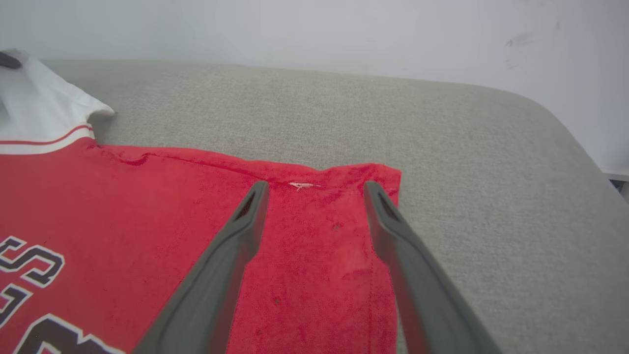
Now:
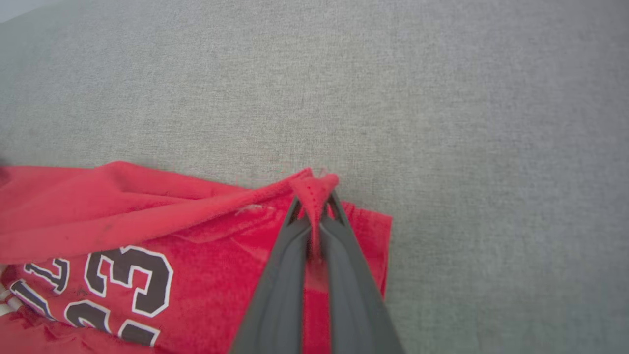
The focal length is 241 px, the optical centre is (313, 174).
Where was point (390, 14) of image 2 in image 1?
[384, 139]
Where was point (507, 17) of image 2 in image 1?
[471, 156]
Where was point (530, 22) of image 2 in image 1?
[488, 161]
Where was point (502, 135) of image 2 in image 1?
[482, 249]
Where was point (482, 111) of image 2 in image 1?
[464, 226]
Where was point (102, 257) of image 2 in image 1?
[42, 344]
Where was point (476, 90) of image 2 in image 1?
[456, 208]
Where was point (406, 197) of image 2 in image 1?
hidden
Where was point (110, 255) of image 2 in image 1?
[55, 342]
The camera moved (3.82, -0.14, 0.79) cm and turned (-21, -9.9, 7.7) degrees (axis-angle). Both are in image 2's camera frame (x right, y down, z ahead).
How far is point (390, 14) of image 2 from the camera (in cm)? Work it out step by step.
Same point in image 1: (384, 139)
Lens distortion: small
Corrected for the turn = (384, 139) rotated by (21, 9.9, -7.7) degrees = (434, 17)
Parallax in x = 434 - 390 = 44 px
Pixels from centre = 434 - 313 = 121 px
Depth = (focal length * move right - pixels from centre * move ahead) / parallax = (241 * 3.82 - 121 * 0.79) / 44 = (920.62 - 95.59) / 44 = 825.03 / 44 = 18.8 cm
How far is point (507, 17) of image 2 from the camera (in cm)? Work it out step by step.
Same point in image 1: (471, 156)
Lens distortion: too large to triangulate
Depth by eye ≈ 17.4 cm
